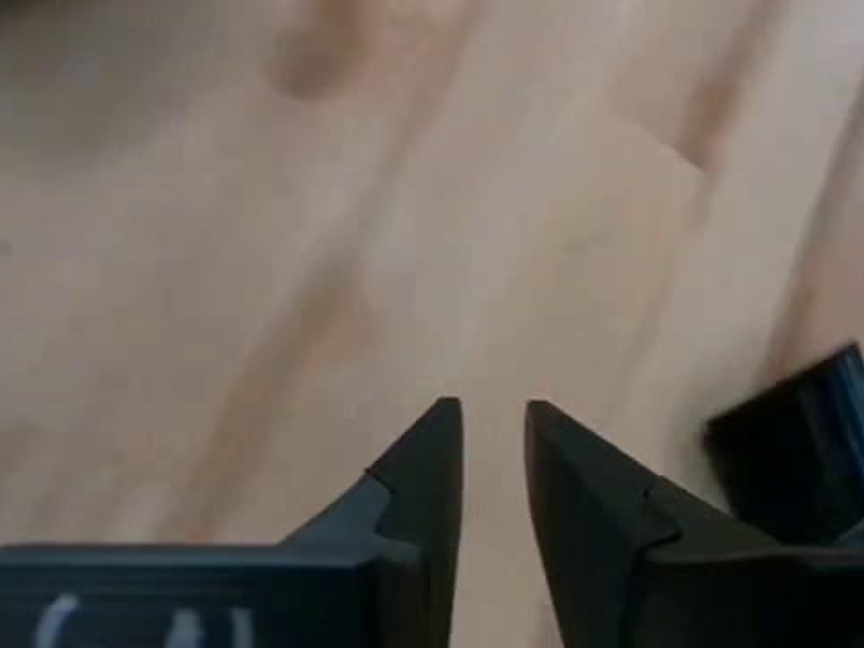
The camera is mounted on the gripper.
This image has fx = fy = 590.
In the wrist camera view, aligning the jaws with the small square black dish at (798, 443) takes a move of 0.090 meters to the right and 0.032 meters down.
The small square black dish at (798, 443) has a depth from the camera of 0.166 meters.
